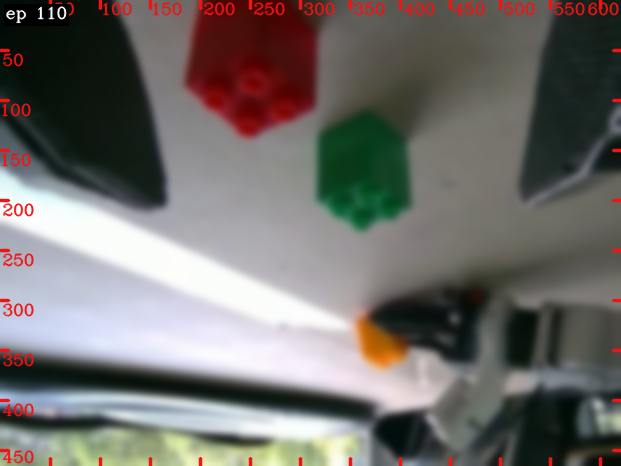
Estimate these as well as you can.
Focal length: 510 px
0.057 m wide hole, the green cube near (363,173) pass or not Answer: yes
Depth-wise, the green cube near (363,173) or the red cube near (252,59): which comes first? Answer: the red cube
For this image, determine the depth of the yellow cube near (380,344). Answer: approx. 0.430 m
